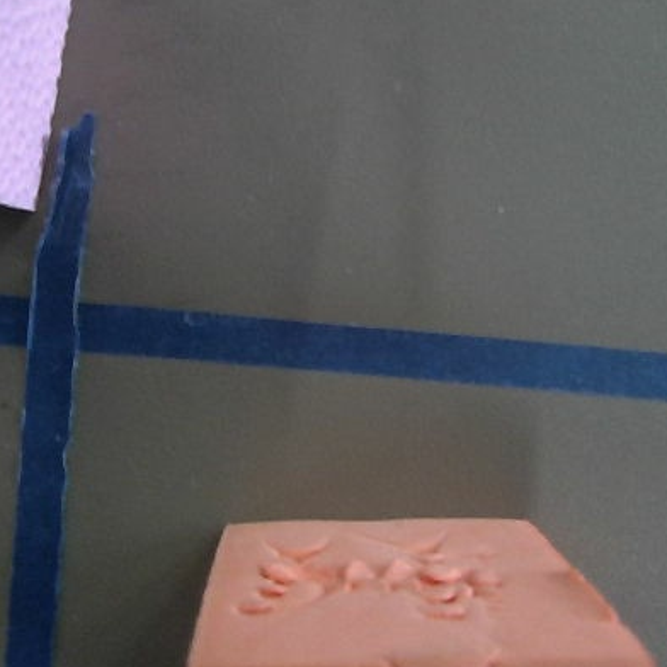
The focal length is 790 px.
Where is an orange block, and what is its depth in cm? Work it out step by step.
Position in the image: (416, 608)
Edge pixels: (199, 610), (615, 610)
Span in pixels = 615 - 199 = 416 px
Real span ≈ 6.2 cm
Depth = focal length · real span / span in pixels = 790 · 6.2 / 416 = 11.8 cm
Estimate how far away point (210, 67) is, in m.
0.16
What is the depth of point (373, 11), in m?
0.16
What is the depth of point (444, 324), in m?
0.16
